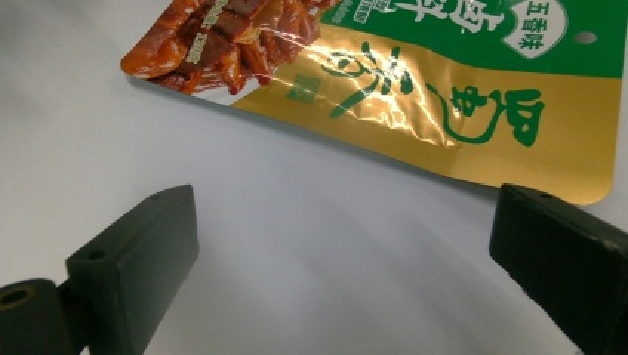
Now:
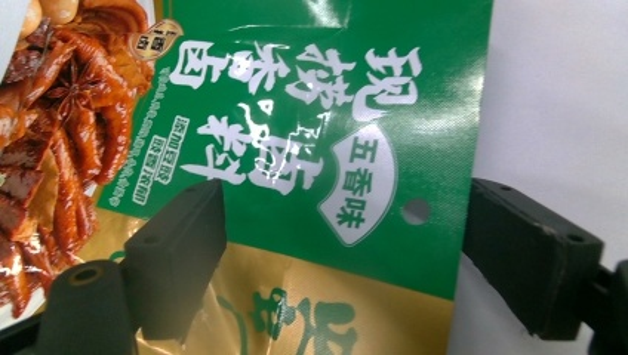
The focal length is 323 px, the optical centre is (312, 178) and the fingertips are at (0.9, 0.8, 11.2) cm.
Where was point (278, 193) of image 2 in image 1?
[469, 31]
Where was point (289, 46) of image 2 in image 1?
out of view
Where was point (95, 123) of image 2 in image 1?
out of view
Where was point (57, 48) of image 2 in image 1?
out of view
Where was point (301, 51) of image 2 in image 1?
out of view
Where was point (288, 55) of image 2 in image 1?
out of view
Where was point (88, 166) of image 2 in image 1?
out of view
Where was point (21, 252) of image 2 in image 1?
[239, 51]
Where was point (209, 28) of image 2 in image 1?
out of view
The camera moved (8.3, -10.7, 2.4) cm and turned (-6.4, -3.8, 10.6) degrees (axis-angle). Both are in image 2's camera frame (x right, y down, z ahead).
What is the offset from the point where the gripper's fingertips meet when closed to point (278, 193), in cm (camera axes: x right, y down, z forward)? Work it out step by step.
Match in image 1: (469, 31)
Lens distortion: small
With the camera's turn undone = (469, 31) rotated by (6.4, 3.8, -10.6) degrees = (471, -53)
Shift in y = -53 - 193 = -246 px
Pixels from centre = -53 - 178 = -231 px
Depth = (focal length * move down - pixels from centre * move ahead) / shift = (323 * (-10.7) - (-231) * 2.4) / (-246) = (-3456.1 - (-554.4)) / (-246) = -2901.7 / (-246) = 11.8 cm
Right of the camera = (x - centre x) * depth / focal length = (278 - 312) * 11.8 / 323 = -1.2 cm
Down from the camera = (y - centre y) * depth / focal length = (193 - 178) * 11.8 / 323 = 0.5 cm
From the fingertips = (right, down, depth) - fingertips = (-1.2, 0.5, 11.8) - (0.9, 0.8, 11.2) = (-2.1, -0.3, 0.6) cm
If I closed now, would that point be between the fingertips? maybe
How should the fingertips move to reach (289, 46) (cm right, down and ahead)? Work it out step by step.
Match in image 1: out of view, so can't triangulate
Estimated depth ~ 12.7 cm
Right of the camera = (x - centre x) * depth / focal length = (289 - 312) * 12.7 / 323 = -0.9 cm
Down from the camera = (y - centre y) * depth / focal length = (46 - 178) * 12.7 / 323 = -5.2 cm
From the fingertips = (right, down, depth) - fingertips = (-0.9, -5.2, 12.7) - (0.9, 0.8, 11.2) = (-1.8, -6.0, 1.5) cm
If I closed now, would that point be between the fingertips? no
